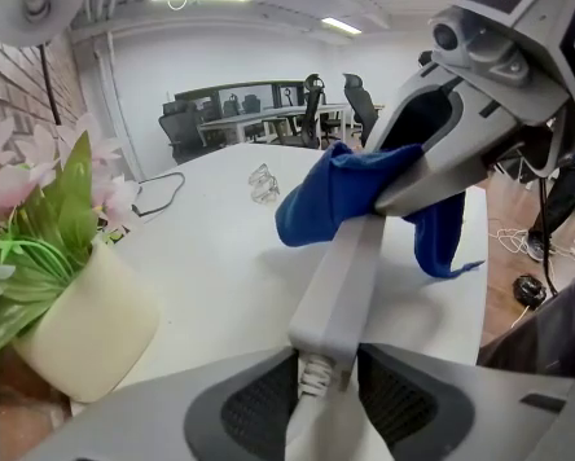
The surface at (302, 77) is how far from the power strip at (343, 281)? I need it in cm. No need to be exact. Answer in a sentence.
As the crow flies, the power strip at (343, 281) to the surface at (302, 77) is 511 cm.
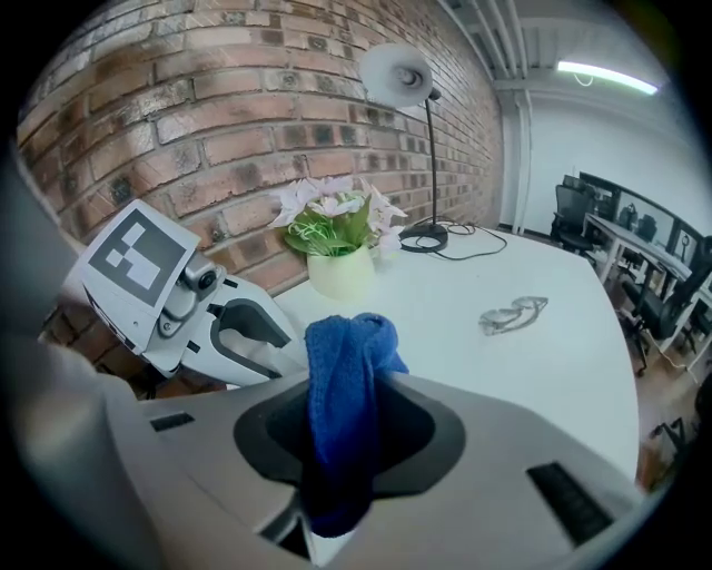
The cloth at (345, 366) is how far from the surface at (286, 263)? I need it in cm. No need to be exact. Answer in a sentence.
As the crow flies, the surface at (286, 263) to the cloth at (345, 366) is 28 cm.
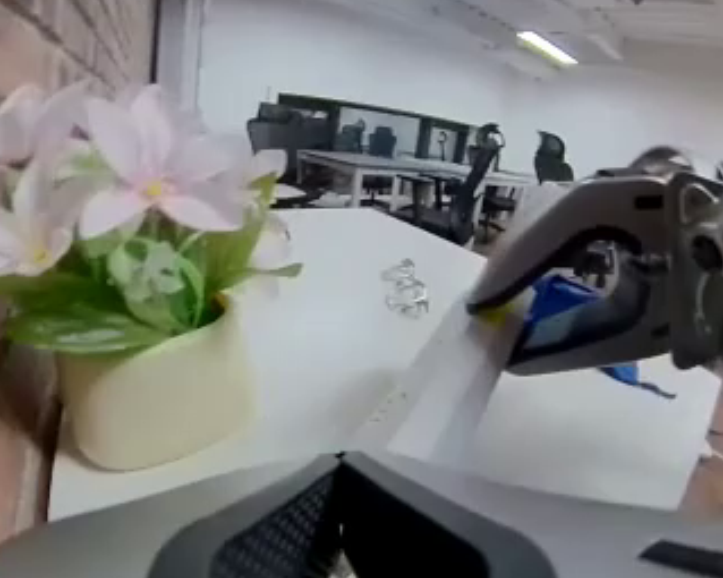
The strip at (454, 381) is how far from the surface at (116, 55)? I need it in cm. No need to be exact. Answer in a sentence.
As the crow flies, the surface at (116, 55) to the strip at (454, 381) is 90 cm.
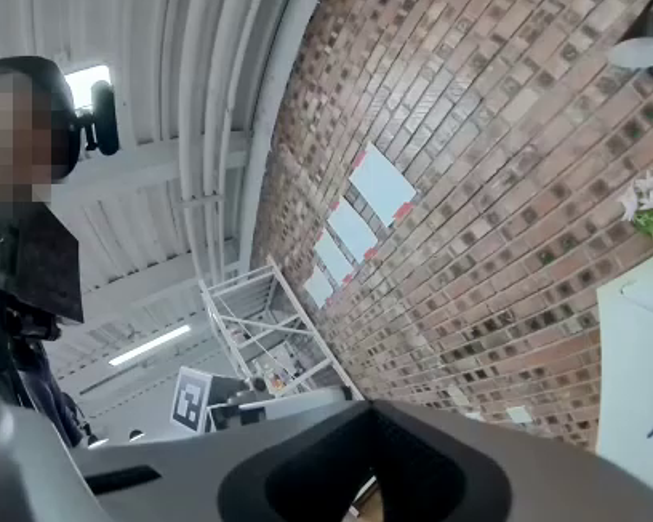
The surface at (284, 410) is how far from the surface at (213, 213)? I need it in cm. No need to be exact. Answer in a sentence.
As the crow flies, the surface at (213, 213) to the surface at (284, 410) is 221 cm.
